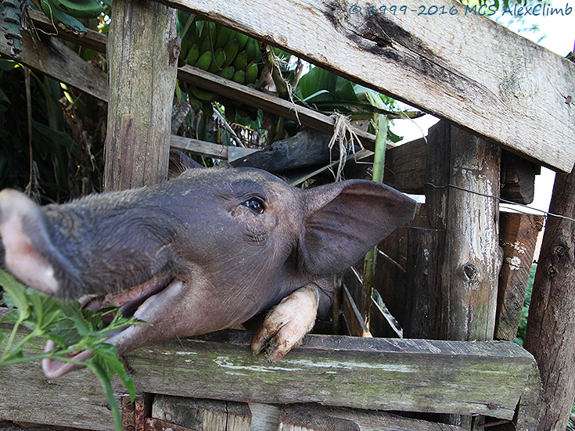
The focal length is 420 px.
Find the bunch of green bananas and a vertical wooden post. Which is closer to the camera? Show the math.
Bunch of green bananas: pixel (218, 62), depth ≈ 127.3 cm
Vertical wooden post: pixel (464, 235), depth ≈ 81.4 cm
Depths: 81.4 < 127.3
Answer: vertical wooden post
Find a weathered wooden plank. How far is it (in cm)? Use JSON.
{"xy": [346, 372], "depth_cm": 70.9}
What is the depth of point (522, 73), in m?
0.723
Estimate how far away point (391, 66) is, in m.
0.696
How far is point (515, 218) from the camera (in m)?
0.809
